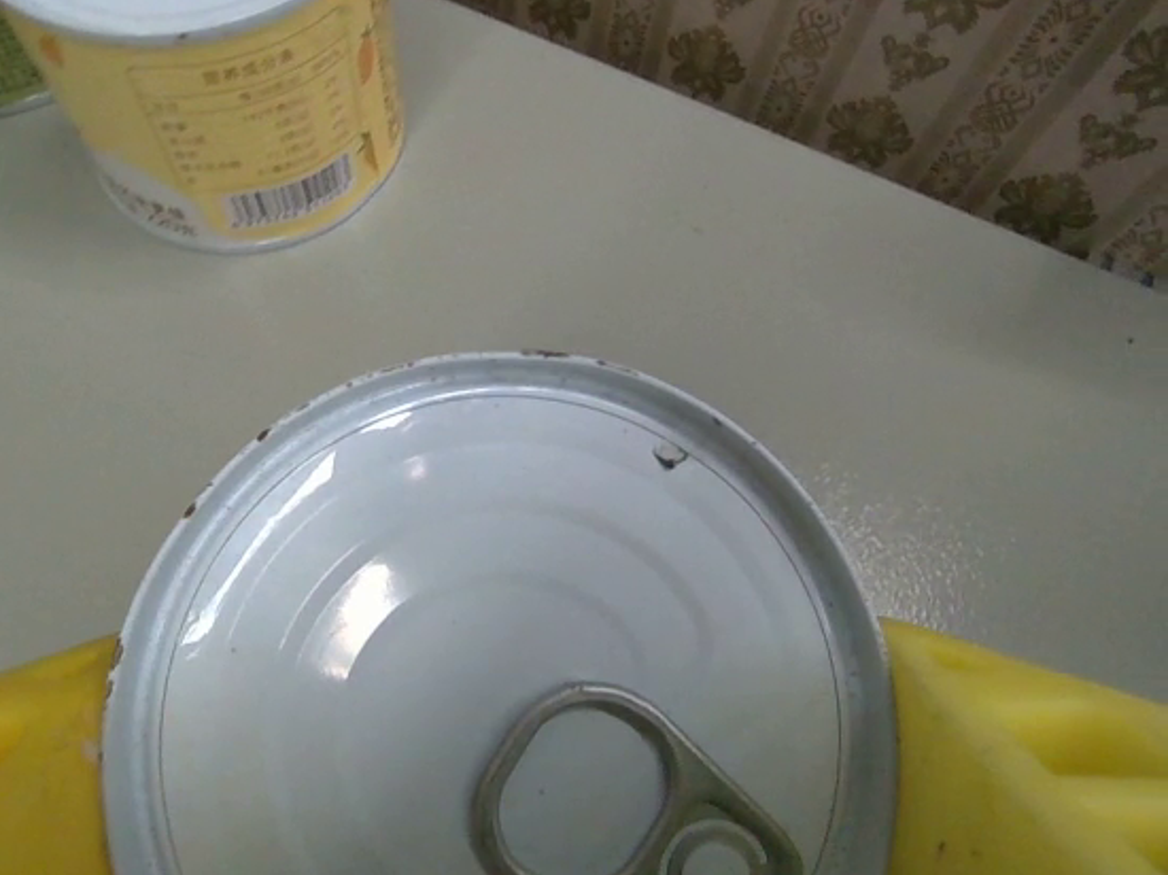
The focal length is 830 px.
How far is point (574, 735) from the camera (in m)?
0.078
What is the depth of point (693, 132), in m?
0.207
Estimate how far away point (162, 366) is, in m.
0.173
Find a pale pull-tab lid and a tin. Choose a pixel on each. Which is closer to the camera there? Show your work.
Pale pull-tab lid: pixel (708, 812), depth ≈ 7.4 cm
Tin: pixel (198, 11), depth ≈ 13.6 cm
Compare the depths: 7.4 < 13.6
Closer: pale pull-tab lid
